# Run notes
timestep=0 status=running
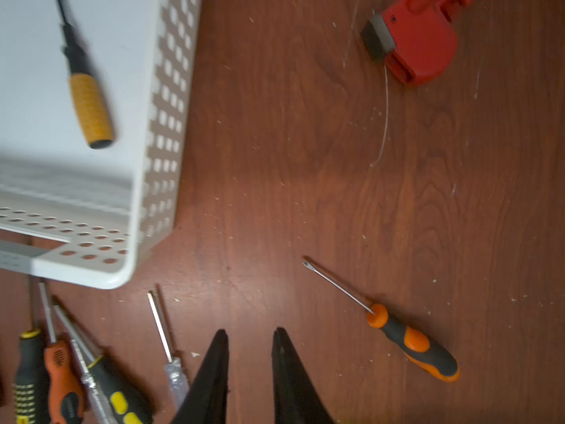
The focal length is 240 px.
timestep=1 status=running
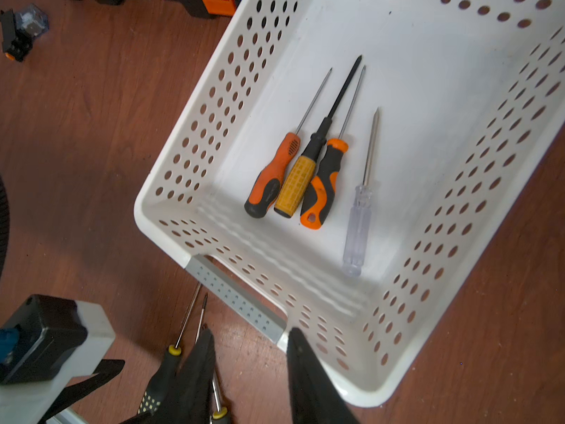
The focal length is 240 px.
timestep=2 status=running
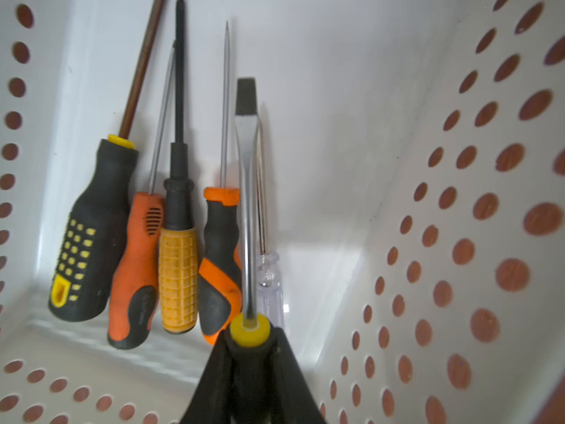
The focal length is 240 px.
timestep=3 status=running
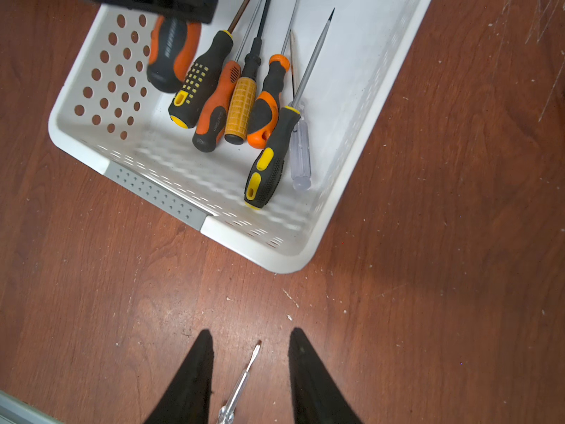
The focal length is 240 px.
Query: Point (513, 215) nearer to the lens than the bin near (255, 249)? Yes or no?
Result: No
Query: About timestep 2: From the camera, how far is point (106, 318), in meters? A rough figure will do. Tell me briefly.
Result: 0.14 metres.
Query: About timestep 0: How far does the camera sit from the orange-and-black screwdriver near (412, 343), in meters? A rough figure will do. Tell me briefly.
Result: 0.22 metres from the camera.
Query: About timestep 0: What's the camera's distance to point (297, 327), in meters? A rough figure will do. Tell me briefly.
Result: I'd say 0.23 metres.
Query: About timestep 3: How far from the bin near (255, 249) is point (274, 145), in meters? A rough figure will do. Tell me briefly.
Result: Just about 0.10 metres.
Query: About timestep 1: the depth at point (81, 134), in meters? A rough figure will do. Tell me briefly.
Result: Roughly 0.28 metres from the viewpoint.
